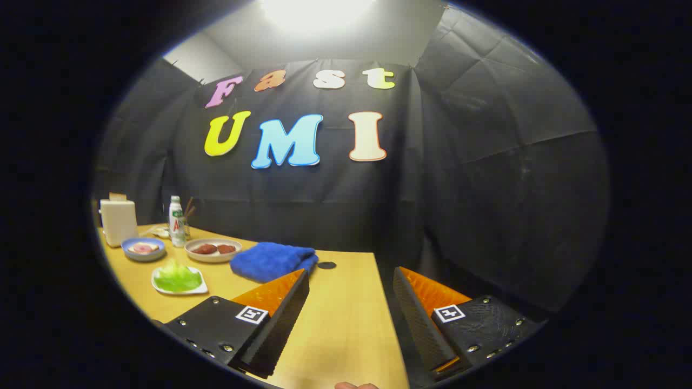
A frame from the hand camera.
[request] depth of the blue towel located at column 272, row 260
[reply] 33.1 cm
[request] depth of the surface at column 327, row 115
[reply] 74.6 cm
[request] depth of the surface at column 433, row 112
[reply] 64.7 cm
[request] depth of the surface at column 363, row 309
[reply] 24.5 cm
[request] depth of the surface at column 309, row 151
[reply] 72.4 cm
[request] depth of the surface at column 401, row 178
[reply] 72.6 cm
